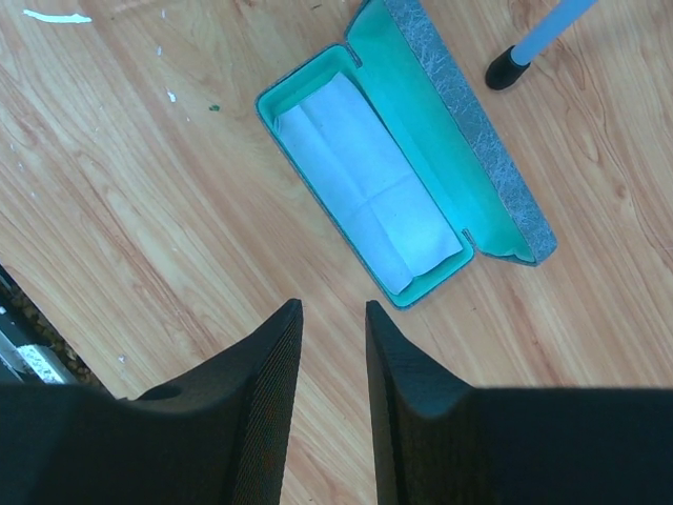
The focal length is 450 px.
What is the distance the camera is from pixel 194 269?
28.6 centimetres

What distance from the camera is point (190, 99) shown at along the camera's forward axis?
0.272 meters

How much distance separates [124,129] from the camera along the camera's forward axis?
26.9 cm

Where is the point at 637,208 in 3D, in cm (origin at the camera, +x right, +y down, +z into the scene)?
(22.6, -3.3, 32.9)

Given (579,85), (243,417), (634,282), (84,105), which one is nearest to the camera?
(243,417)

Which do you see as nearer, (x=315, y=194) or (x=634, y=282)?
(x=315, y=194)

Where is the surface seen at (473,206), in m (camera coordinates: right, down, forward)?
(0.082, -0.027, 0.266)

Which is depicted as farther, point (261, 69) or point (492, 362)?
point (492, 362)

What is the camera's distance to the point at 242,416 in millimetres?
69

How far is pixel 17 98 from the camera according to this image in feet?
0.847

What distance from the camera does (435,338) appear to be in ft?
1.044

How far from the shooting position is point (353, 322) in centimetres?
30.7

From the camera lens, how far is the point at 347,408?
1.034ft

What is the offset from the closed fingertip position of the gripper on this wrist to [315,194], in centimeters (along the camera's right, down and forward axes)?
(-1.1, -5.5, 13.4)

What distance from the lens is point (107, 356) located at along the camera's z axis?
0.285 m

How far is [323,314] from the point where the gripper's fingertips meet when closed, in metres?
0.156

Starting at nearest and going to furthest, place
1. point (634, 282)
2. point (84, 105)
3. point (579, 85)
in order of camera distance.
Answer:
point (84, 105)
point (579, 85)
point (634, 282)

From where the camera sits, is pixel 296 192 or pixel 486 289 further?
pixel 486 289

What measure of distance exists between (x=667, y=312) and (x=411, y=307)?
0.212 meters

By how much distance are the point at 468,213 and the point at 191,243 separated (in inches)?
6.80

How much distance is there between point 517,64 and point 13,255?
12.70 inches

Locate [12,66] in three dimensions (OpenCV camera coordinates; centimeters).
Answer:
(-18.1, -10.4, 25.6)

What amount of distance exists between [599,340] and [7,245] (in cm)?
40.7

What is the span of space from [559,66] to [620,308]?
0.187 m

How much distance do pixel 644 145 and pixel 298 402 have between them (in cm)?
31.1

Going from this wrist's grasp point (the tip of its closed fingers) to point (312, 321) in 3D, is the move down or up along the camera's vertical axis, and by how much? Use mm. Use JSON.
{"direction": "down", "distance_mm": 27}

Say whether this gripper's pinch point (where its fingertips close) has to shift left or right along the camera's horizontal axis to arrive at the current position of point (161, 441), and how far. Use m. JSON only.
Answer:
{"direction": "left", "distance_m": 0.017}
